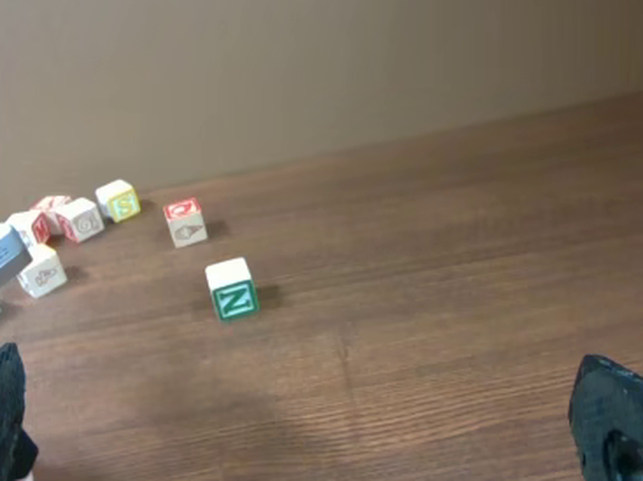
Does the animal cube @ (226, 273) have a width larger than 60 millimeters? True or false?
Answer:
false
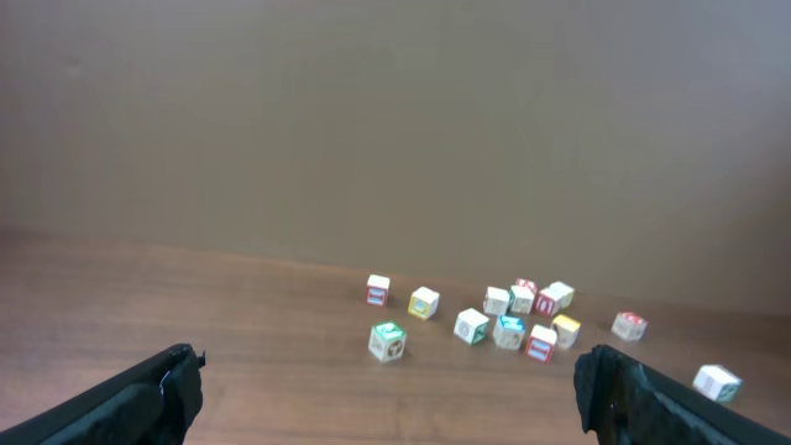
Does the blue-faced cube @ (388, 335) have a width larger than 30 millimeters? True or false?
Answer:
true
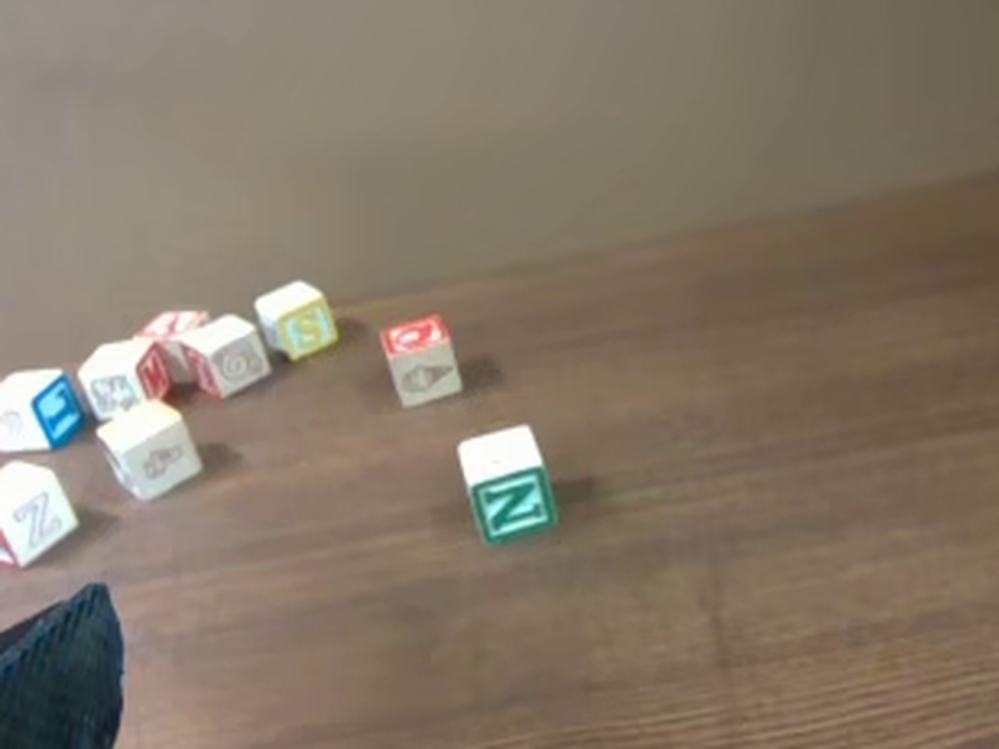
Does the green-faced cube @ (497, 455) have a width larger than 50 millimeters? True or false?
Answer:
false
